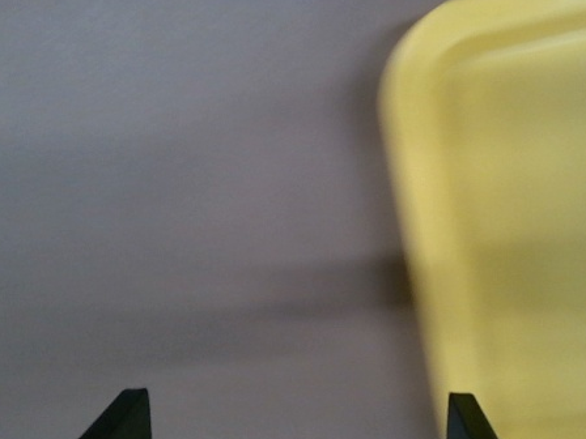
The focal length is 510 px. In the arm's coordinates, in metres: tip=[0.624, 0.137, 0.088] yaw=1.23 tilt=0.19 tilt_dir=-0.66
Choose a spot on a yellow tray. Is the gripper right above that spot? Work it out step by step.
Yellow tray: pixel (567, 110)
Spot straight below the gripper: (324, 287)
Error right in the picture ≈ 0.107 m
Error up in the picture ≈ 0.087 m
Picture right, in the arm's axes = (cos(yaw), sin(yaw)) = (cos(1.23), sin(1.23)) = (0.334, 0.942)
Picture up, in the arm's axes = (-sin(yaw), cos(yaw)) = (-0.942, 0.334)
Move = error right · picture right + error up · picture up = 0.107 · (0.334, 0.942) + 0.087 · (-0.942, 0.334) = (-0.046, 0.130) m
Target = tip + move = (0.624, 0.137) + (-0.046, 0.130) = (0.578, 0.267) m
Length of the move = √((-0.046)² + 0.130²) = 0.138 m
Lined up (within 0.02 m)? 0.138 ≥ 0.02, so no
